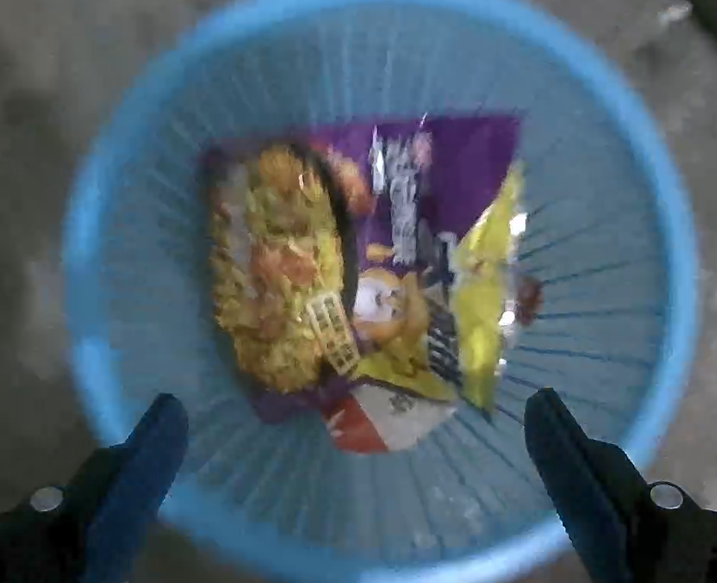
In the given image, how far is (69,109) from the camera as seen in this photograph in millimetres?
165

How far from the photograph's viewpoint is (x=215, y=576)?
28.7cm

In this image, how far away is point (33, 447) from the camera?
0.891 feet

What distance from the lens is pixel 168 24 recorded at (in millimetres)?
193

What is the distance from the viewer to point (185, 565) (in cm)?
28.7

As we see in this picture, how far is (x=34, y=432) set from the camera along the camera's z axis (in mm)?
271

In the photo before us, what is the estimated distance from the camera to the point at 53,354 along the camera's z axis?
260mm
